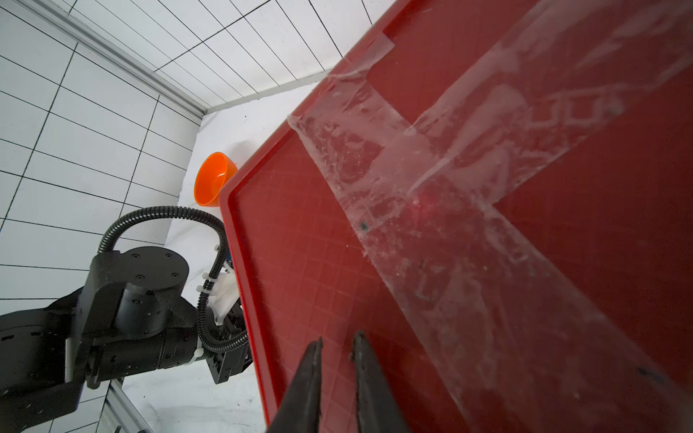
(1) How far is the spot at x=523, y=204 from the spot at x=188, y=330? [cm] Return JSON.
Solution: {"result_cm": 31.9}
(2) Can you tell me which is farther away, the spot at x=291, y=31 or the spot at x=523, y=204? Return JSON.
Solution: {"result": "spot at x=291, y=31"}
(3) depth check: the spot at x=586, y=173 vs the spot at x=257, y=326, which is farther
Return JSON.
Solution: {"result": "spot at x=257, y=326"}
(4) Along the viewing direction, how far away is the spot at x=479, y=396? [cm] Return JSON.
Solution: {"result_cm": 7.8}
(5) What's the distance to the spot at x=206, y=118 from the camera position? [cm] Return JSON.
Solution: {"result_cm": 71.7}
